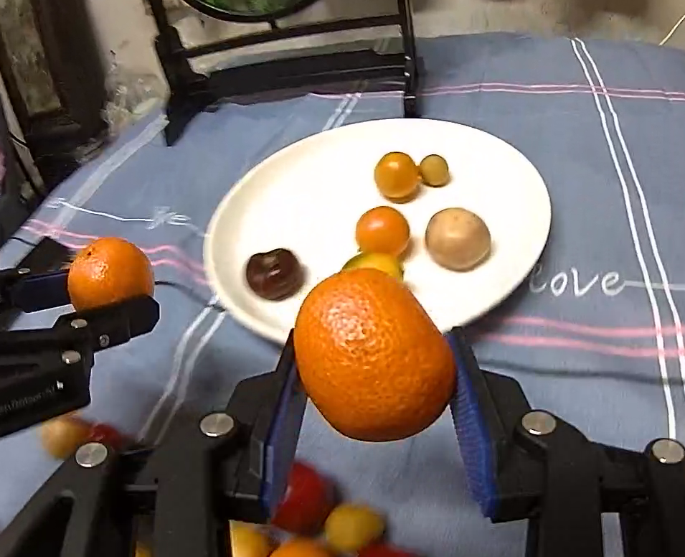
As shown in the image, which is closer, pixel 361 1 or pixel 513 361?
pixel 513 361

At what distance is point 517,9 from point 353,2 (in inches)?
17.07

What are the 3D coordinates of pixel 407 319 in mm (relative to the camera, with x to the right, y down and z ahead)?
(14, 9, 93)

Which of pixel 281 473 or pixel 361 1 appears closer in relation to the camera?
pixel 281 473

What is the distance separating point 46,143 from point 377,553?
6.594ft

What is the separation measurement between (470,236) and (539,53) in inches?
15.48

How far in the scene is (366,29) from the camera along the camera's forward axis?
3.453ft

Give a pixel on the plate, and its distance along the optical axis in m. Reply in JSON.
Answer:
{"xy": [272, 206], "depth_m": 0.380}

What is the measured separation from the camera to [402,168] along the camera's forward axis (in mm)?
335

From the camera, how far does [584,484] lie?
56 mm

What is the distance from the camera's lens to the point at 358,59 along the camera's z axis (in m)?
0.501

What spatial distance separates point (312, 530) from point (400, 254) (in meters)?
0.187

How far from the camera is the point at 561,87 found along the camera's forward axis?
423 millimetres

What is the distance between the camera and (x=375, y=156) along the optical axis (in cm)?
39.6

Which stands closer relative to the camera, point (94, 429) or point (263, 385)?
point (263, 385)

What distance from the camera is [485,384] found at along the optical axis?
8.9cm

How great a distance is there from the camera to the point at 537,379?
0.226 m

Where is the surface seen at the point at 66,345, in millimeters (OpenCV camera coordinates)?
(-101, 27, 137)
